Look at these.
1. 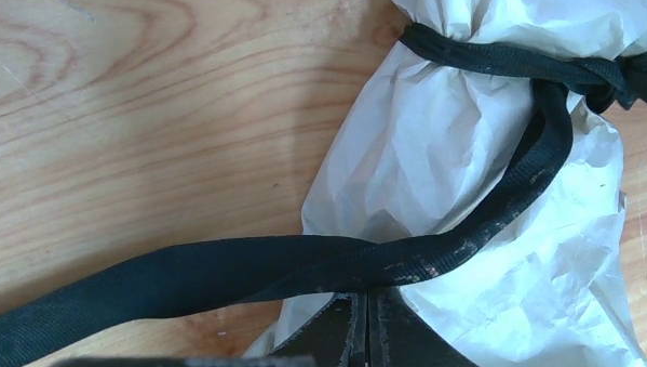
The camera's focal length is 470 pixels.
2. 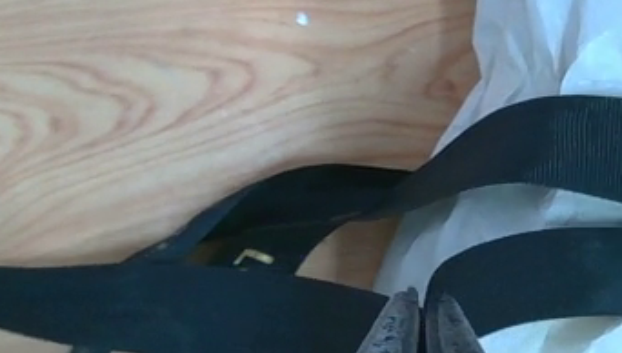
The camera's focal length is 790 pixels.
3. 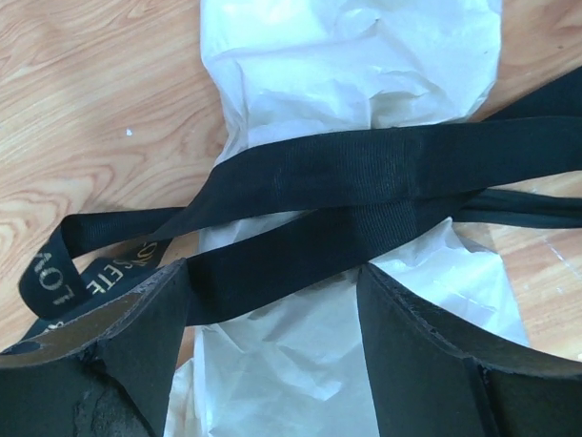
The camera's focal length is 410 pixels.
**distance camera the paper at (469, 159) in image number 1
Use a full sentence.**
The image puts the paper at (469, 159) in image number 1 at a depth of 10.9 cm.

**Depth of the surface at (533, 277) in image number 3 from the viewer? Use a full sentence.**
The estimated depth of the surface at (533, 277) in image number 3 from the camera is 19.3 cm.

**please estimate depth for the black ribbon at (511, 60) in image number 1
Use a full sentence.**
The distance between the lens and the black ribbon at (511, 60) in image number 1 is 10.9 cm.

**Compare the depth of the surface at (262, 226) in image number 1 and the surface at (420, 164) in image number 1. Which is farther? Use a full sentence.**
Of the surface at (262, 226) in image number 1 and the surface at (420, 164) in image number 1, the camera is farther from the surface at (262, 226) in image number 1.

